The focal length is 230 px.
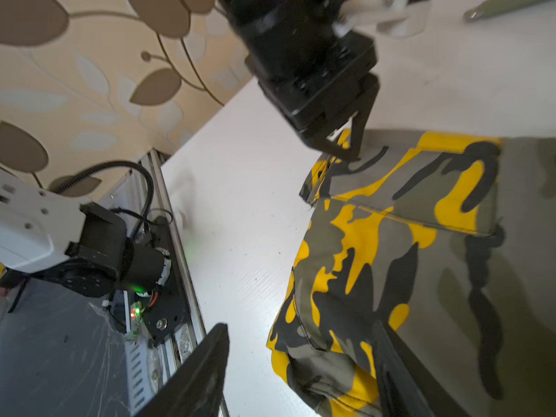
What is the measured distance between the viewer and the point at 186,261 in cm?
38.5

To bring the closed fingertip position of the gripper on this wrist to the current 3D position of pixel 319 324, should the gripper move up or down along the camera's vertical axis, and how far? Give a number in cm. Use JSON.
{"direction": "down", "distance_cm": 4.7}

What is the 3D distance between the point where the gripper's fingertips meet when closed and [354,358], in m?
0.122

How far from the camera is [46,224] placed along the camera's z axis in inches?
9.97

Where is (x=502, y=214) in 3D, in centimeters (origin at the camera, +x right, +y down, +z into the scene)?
(18.5, 0.4, 17.7)

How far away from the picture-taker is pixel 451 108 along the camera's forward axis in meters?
0.264

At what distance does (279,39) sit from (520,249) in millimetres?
222

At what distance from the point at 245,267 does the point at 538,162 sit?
1.063ft

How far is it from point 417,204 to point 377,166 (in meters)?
0.065

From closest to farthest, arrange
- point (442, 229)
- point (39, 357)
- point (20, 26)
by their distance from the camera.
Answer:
point (442, 229), point (20, 26), point (39, 357)

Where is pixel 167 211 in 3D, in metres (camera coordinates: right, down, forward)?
(-0.202, 0.004, 0.451)

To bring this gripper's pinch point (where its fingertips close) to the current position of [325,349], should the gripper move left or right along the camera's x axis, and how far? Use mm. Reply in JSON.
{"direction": "right", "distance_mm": 34}

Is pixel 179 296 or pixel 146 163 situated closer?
pixel 179 296

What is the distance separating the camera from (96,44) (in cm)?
45.3

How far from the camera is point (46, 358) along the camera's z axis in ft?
1.472

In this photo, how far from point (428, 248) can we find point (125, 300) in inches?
17.47

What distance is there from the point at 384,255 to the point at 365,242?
0.022 meters

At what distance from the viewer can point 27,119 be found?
483 mm

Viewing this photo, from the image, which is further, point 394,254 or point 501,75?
point 501,75

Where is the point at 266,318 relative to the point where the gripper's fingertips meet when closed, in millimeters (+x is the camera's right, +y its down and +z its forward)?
(-20, 73, 186)

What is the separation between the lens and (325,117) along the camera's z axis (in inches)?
6.55

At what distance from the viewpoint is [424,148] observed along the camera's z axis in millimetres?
243

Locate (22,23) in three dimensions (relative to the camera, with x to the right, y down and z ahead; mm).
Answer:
(-405, -277, 405)

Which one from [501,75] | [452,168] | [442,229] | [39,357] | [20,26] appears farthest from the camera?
[39,357]

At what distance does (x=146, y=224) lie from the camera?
0.439 metres

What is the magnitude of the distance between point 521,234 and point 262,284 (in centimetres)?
25.8

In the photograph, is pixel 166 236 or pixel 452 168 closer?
pixel 452 168
